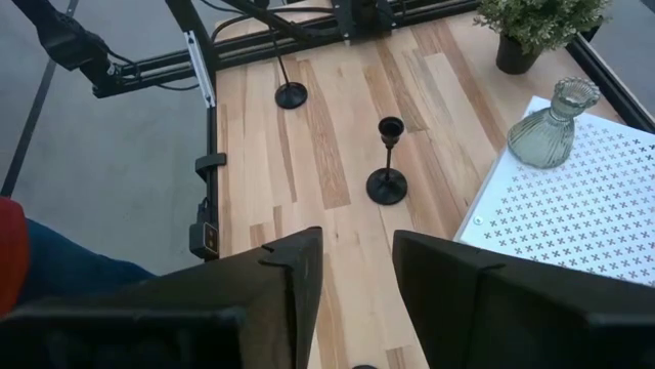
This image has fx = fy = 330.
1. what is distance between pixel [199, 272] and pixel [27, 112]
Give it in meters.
3.009
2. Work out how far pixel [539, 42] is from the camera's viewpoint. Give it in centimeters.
51.5
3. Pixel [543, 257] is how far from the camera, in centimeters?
33.4
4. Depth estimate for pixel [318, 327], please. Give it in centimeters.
47.9
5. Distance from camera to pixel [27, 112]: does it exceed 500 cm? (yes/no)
No
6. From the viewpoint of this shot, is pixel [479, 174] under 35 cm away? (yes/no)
No
